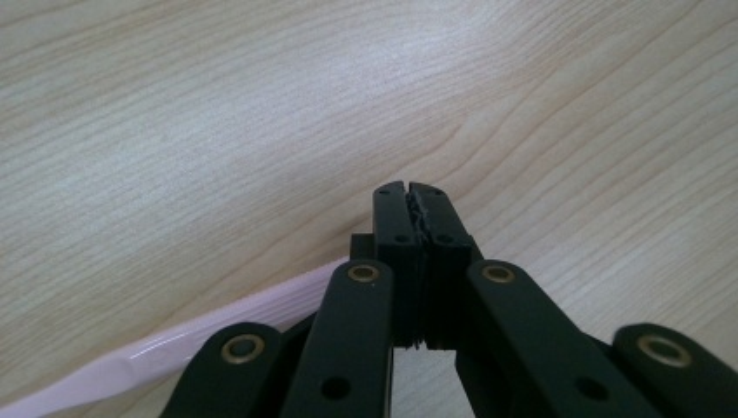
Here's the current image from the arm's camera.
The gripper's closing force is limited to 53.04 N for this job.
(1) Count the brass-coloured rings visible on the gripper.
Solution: There are four brass-coloured rings.
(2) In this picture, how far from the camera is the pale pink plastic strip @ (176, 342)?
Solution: Depth: 0.115 m.
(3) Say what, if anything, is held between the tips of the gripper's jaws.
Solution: Nothing is visible between the tips of the jaws, which are closed together.
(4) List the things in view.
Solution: Black gripper, pale pink plastic object, wood-grain surface
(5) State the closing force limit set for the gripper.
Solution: The closing force limit is 53.04 N.
